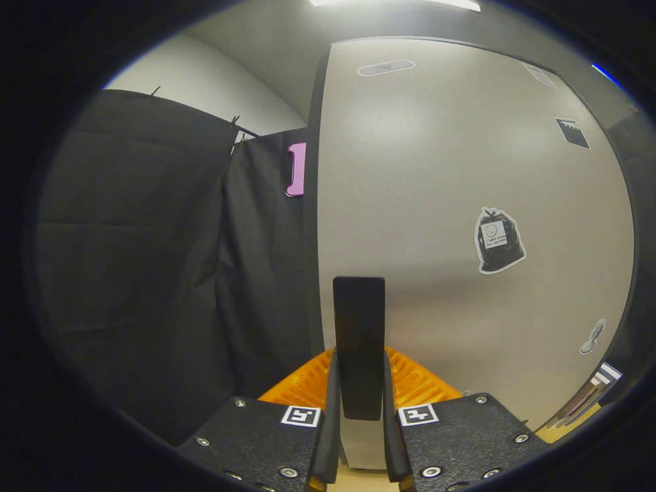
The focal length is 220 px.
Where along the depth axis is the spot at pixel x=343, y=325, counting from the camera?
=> approximately 12.8 centimetres
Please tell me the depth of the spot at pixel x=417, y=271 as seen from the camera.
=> approximately 14.3 centimetres
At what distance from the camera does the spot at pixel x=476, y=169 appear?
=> approximately 13.4 centimetres
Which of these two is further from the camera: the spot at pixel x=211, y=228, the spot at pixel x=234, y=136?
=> the spot at pixel x=234, y=136
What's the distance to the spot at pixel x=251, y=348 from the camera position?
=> approximately 78.1 centimetres
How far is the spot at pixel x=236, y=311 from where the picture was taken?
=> approximately 81.1 centimetres
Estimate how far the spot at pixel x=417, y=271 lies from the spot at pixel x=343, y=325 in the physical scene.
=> approximately 6.5 centimetres
